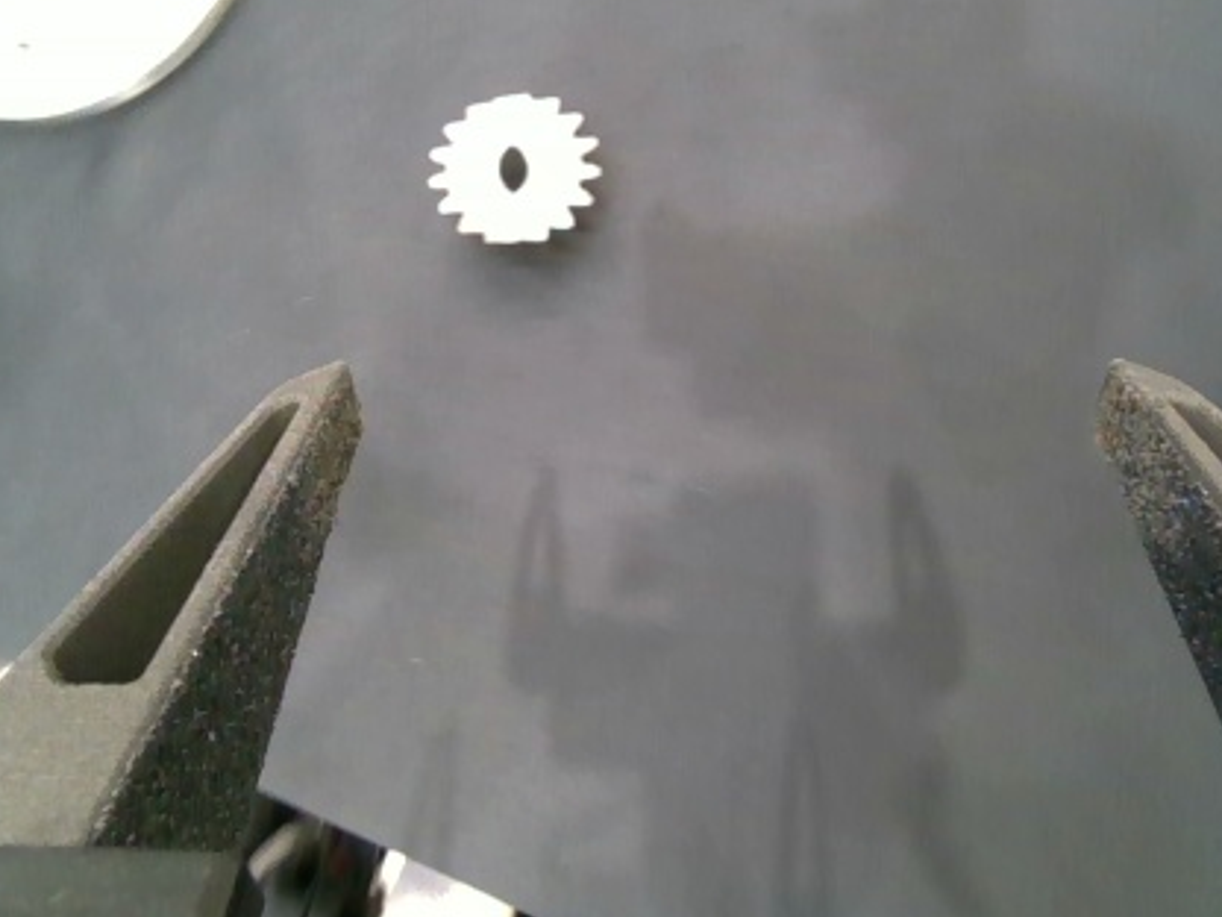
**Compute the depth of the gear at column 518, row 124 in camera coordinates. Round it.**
Somewhere near 10 in.

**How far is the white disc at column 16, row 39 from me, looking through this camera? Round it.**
12 in from the camera.

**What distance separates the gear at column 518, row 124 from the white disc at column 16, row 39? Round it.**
They're about 7 in apart.

